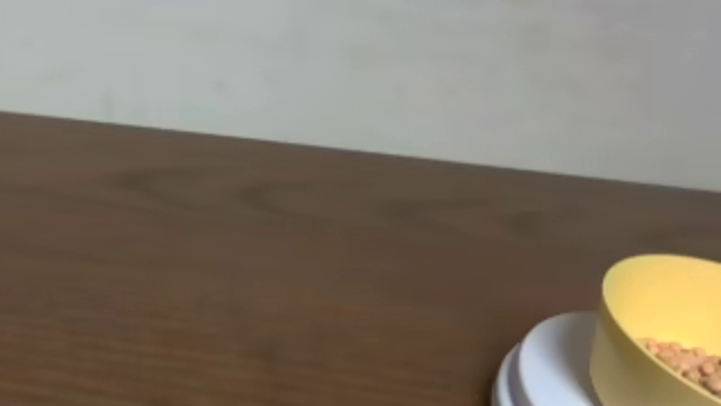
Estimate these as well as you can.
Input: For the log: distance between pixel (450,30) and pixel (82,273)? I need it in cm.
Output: approximately 35.1 cm
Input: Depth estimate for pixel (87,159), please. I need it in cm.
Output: approximately 51.0 cm
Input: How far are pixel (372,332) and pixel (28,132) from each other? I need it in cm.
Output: approximately 30.9 cm
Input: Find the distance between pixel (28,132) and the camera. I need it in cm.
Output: approximately 52.6 cm
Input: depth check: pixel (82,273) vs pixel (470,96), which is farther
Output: pixel (470,96)
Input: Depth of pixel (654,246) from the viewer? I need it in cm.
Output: approximately 58.9 cm
